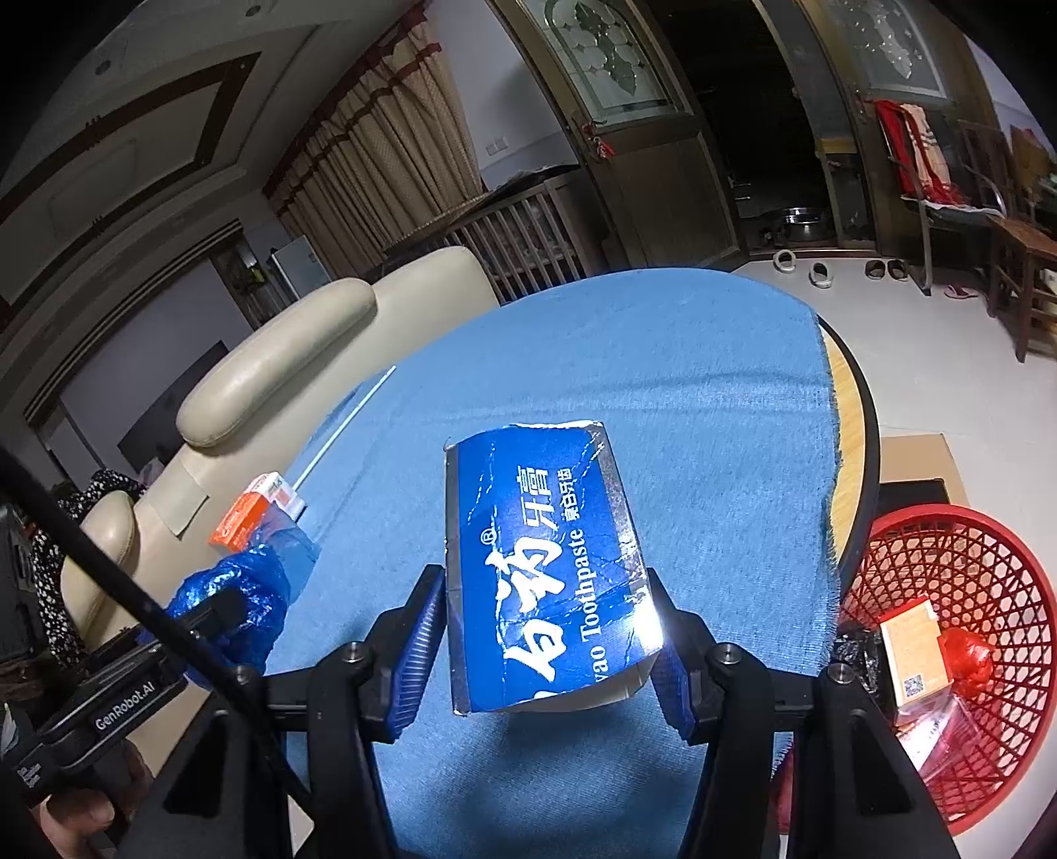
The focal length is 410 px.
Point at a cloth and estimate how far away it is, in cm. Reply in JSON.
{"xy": [702, 371], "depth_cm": 35.7}
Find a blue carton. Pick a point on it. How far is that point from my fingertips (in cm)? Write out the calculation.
Where the fingertips would meet: pixel (537, 577), depth ≈ 12.9 cm
Blue carton: pixel (552, 612), depth ≈ 9.5 cm
Forward = object depth − fingertip depth = 9.5 − 12.9 = -3.4 cm
Right of the fingertips ≈ 0.3 cm
Down from the fingertips ≈ 0.0 cm
Total distance = √(forward² + right² + down²) = √((-3.4)² + 0.3² + 0.0²) = 3.4 cm
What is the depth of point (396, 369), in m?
0.831
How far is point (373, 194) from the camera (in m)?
2.869
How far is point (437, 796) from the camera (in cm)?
16.5
